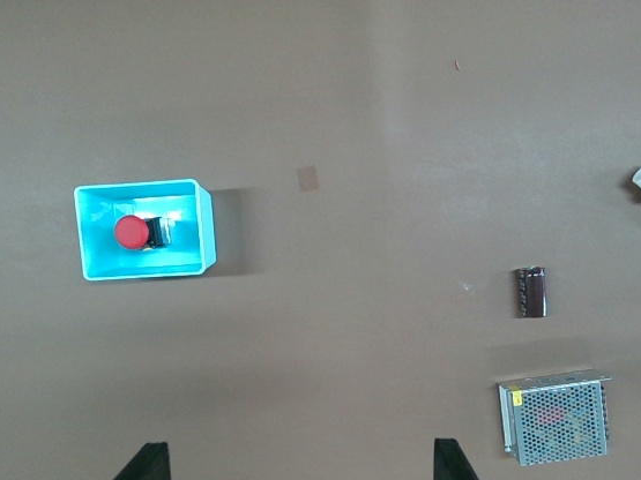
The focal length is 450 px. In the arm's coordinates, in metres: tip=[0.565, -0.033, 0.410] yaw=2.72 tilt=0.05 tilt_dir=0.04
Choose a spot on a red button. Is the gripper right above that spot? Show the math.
Red button: pixel (131, 231)
Where the gripper would land: (338, 294)
Error right in the picture ≈ -0.230 m
Error up in the picture ≈ 0.087 m
Picture right, in the arm's axes = (cos(yaw), sin(yaw)) = (cos(2.72), sin(2.72)) = (-0.912, 0.409)
Picture up, in the arm's axes = (-sin(yaw), cos(yaw)) = (-0.409, -0.912)
Move = error right × picture right + error up × picture up = -0.230 × (-0.912, 0.409) + 0.087 × (-0.409, -0.912) = (0.174, -0.173) m
Target = tip + move = (0.565, -0.033) + (0.174, -0.173) = (0.739, -0.206) m
Length of the move = √(0.174² + (-0.173)²) = 0.245 m
Lined up (within 0.02 m)? 0.245 ≥ 0.02, so no
